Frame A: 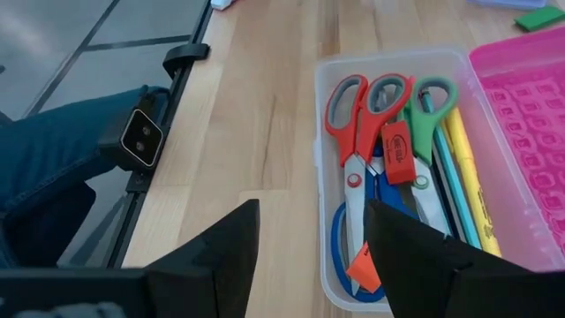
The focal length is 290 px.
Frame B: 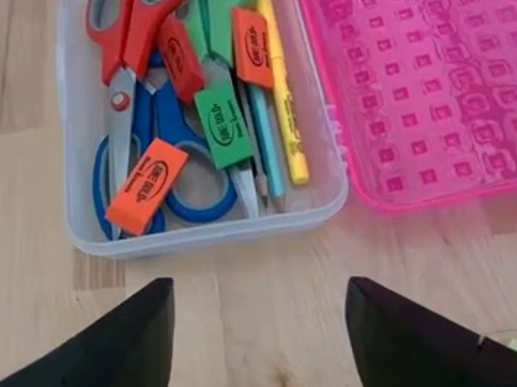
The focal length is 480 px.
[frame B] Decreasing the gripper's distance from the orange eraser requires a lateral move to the left.
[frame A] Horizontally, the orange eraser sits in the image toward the right.
